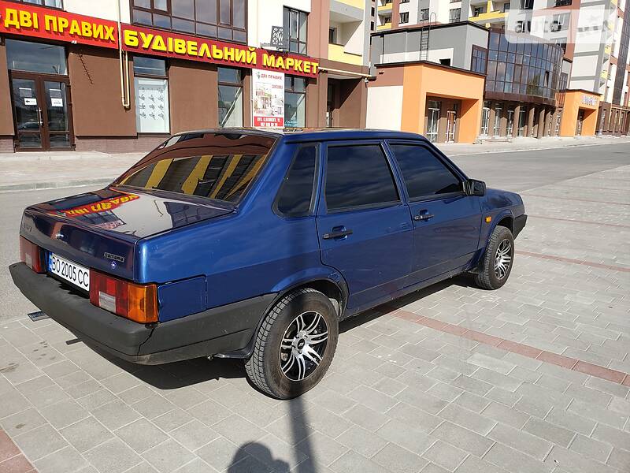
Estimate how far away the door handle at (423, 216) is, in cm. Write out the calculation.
Opposite edges: (413, 216), (433, 216)
Physical size ≈ 12.9 cm
Size in pixels = 433 - 413 = 20 px
Focal length ≈ 470 px
Distance = focal length * physical size / size in pixels = 470 * 12.9 / 20 = 303.1 cm
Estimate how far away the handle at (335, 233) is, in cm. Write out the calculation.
Opposite edges: (323, 235), (352, 231)
Physical size ≈ 15.2 cm
Size in pixels = sqrt((352 - 323)^2 + (235 - 231)^2) = 29 px
Distance = focal length * physical size / size in pixels = 470 * 15.2 / 29 = 246.3 cm
